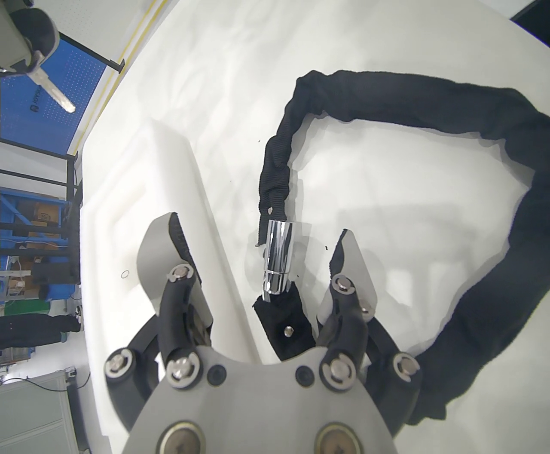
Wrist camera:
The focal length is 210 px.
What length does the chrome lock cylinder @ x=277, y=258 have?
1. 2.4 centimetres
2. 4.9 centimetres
2.
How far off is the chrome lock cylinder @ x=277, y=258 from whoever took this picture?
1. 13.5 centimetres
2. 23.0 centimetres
1.
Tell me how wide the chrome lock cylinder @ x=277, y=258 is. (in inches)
0.7 inches.
